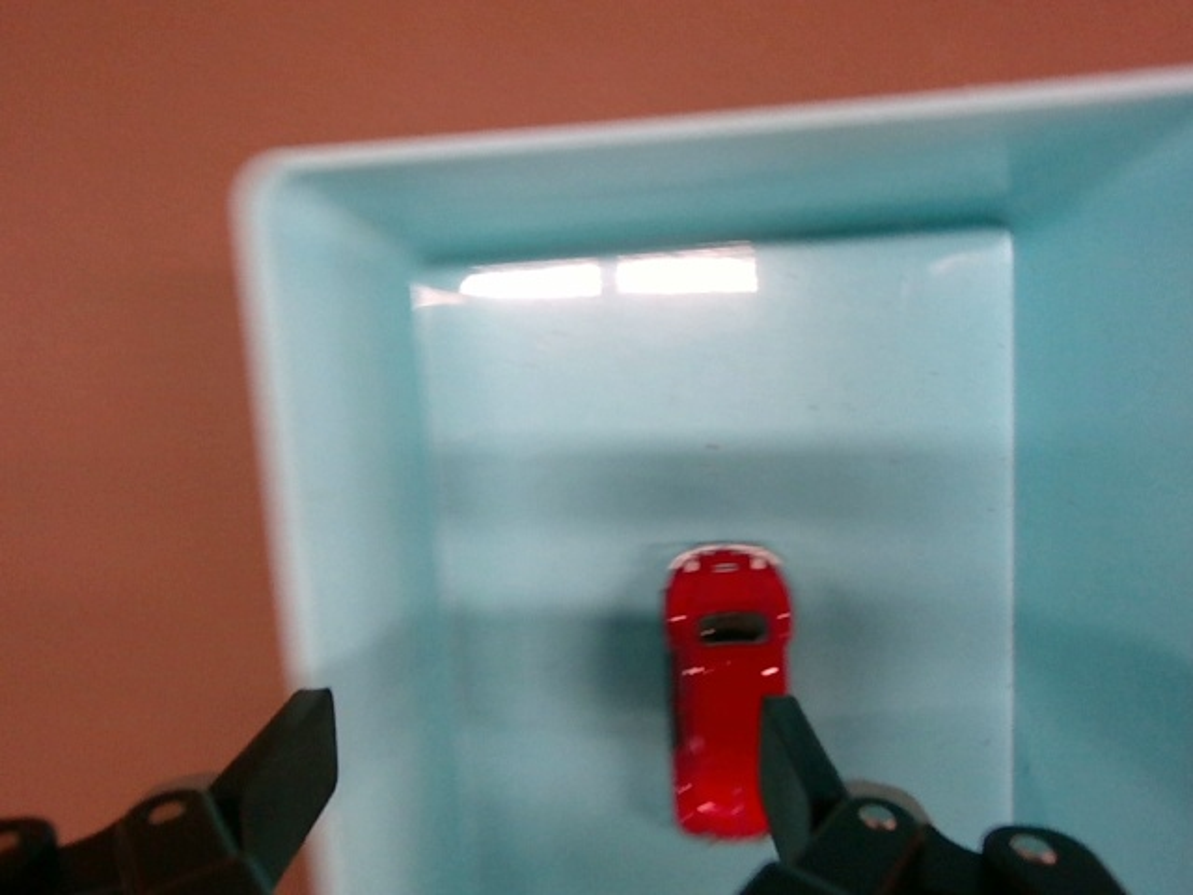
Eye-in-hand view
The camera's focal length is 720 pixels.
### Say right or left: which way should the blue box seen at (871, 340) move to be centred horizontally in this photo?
Left.

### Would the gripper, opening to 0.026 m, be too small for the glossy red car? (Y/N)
Y.

